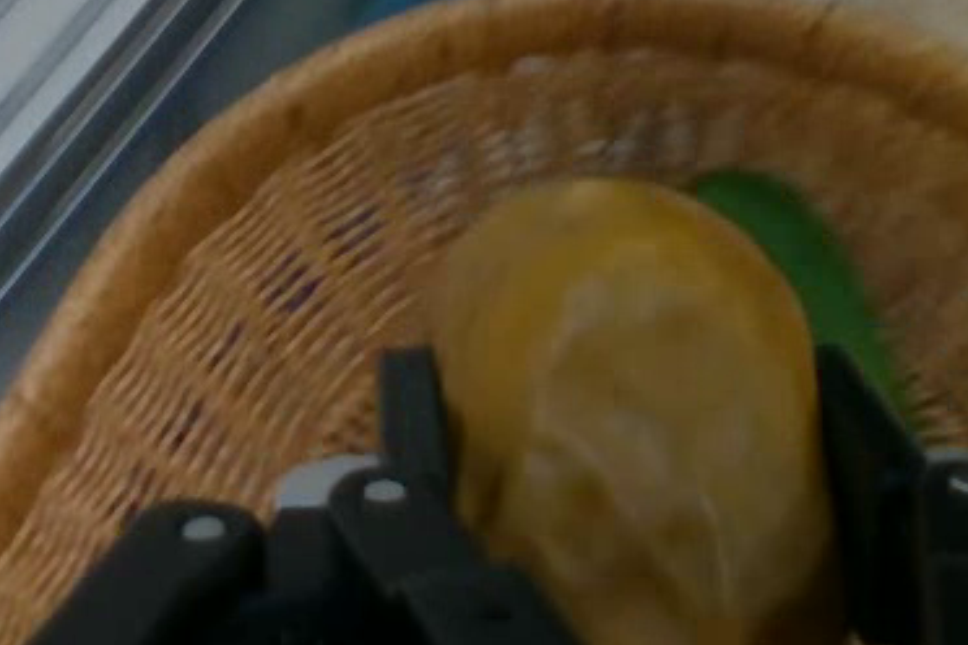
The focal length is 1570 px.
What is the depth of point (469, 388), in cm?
16.9
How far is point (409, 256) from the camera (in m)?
0.409
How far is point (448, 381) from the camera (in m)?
0.173
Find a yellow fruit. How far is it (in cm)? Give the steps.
Location: (625, 355)
Edges: (462, 451), (816, 409)
Size in the image = sqrt((816 - 462)^2 + (451 - 409)^2) = 356 px
True size: about 3.7 cm
Depth = focal length * true size / size in the image = 1570 * 3.7 / 356 = 16.3 cm
